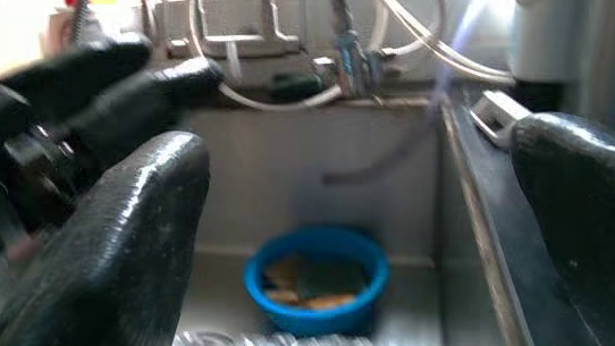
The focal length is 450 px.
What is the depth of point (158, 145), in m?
0.084
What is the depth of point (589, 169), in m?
0.074
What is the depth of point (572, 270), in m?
0.080
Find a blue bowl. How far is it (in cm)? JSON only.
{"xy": [310, 241], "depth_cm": 58.4}
